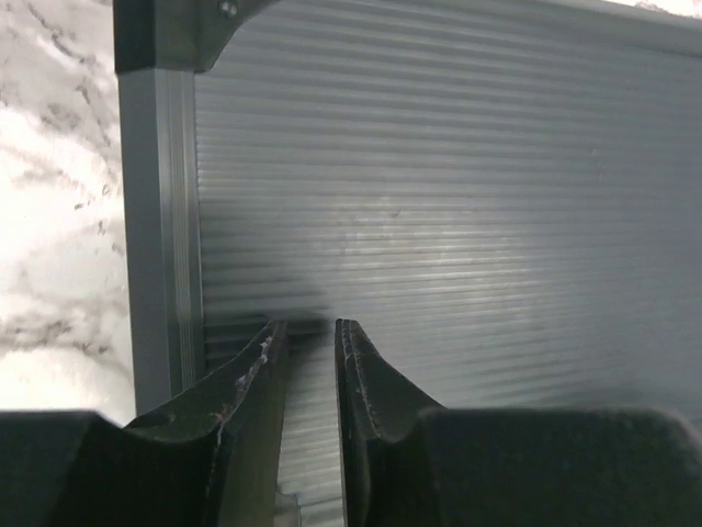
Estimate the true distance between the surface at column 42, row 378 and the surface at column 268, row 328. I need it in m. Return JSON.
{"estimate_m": 0.149}
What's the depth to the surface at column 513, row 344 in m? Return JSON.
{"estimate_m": 0.188}
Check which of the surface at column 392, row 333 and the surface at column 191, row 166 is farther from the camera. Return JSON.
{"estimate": "surface at column 392, row 333"}
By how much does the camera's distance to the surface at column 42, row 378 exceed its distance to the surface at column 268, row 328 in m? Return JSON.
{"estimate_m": 0.082}
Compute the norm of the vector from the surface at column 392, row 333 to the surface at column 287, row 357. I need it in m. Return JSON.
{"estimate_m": 0.039}
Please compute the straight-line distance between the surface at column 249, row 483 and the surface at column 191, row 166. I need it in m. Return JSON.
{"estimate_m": 0.092}
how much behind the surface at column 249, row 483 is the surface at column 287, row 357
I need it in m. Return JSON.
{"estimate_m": 0.066}
